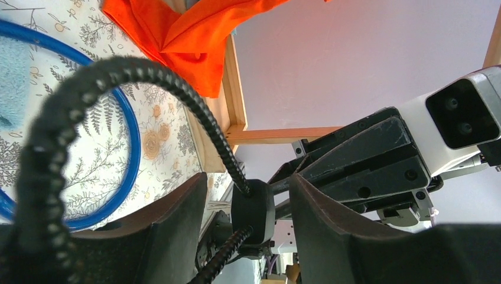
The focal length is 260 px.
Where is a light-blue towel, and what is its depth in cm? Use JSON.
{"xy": [15, 49], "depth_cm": 20.2}
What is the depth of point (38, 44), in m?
0.214
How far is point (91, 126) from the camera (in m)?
0.288
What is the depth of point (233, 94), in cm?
69.9
